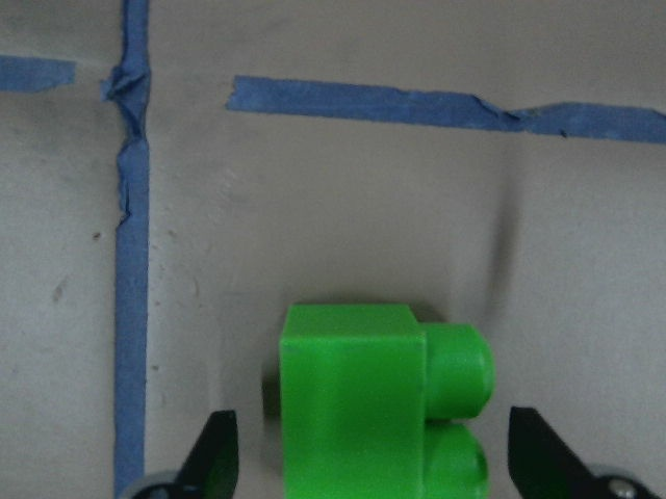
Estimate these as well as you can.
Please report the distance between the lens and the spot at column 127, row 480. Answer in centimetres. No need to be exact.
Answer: It's roughly 17 centimetres from the lens.
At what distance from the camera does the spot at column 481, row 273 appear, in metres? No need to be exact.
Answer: Approximately 0.16 metres.
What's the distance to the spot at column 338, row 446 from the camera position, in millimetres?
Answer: Maybe 130 millimetres.
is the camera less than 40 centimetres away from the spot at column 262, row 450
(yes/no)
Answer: Yes.
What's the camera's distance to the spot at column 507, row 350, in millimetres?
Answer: Estimated at 160 millimetres.
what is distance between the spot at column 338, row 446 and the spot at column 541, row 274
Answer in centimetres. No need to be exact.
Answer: Somewhere around 8 centimetres.
